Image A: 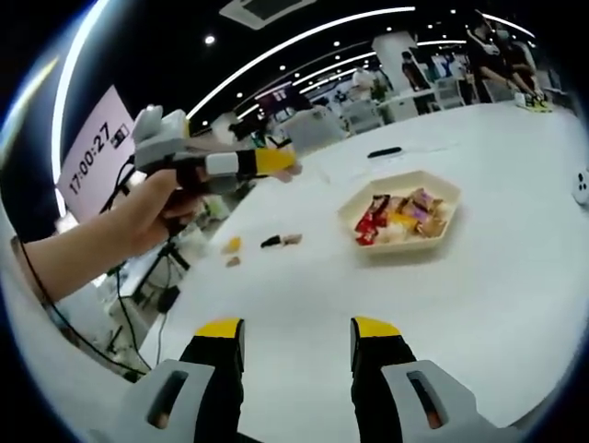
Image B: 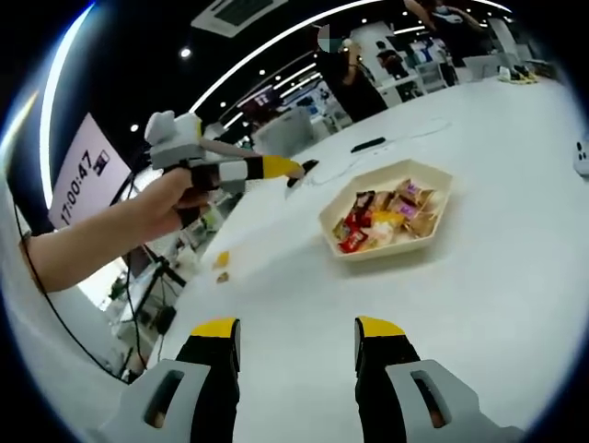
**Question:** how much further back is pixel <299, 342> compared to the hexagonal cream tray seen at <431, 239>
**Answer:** ~33mm

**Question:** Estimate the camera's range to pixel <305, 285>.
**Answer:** ~268mm

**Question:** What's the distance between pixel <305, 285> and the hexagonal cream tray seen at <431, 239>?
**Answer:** ~176mm

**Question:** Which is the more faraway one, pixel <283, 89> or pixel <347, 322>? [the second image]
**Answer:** pixel <283, 89>

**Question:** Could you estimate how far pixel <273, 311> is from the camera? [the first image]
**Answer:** ~270mm

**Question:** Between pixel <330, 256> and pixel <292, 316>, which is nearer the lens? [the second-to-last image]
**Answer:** pixel <292, 316>

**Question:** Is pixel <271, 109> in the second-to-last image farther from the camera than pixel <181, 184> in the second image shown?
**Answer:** yes

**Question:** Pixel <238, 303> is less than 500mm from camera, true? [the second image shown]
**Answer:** yes

